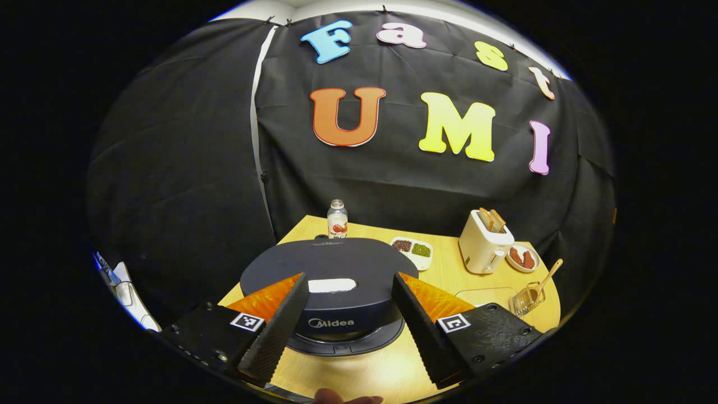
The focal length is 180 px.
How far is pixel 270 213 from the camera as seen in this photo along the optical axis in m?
0.887

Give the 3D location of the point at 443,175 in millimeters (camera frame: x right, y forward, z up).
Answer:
(355, 673, 130)

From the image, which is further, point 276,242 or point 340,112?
point 276,242

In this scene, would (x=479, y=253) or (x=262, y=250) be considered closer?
(x=479, y=253)

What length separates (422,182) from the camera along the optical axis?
0.698m

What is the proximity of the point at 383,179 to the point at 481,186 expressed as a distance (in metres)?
0.442

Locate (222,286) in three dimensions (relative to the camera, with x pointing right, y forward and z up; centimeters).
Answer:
(-67.7, 61.3, -47.2)

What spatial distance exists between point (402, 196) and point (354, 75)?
0.631m

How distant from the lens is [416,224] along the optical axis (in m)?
0.768

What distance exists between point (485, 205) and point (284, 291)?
0.853m

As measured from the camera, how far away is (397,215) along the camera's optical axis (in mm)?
767

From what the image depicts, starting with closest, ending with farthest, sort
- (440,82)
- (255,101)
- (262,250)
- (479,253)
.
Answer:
(479,253), (440,82), (255,101), (262,250)

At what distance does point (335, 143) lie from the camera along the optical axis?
70.2 cm

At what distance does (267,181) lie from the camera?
2.642 ft

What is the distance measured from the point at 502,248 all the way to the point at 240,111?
3.633 ft

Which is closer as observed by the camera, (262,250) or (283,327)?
(283,327)

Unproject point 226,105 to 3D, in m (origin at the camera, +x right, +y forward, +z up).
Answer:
(-0.542, 0.480, 0.459)

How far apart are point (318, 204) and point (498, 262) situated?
763 mm

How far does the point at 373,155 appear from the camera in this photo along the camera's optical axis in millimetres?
699

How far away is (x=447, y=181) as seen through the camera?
0.677 metres

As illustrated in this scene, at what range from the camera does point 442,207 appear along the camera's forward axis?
0.719m

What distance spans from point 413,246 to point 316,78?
0.868 meters

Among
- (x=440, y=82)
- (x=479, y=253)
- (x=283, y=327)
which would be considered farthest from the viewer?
(x=440, y=82)
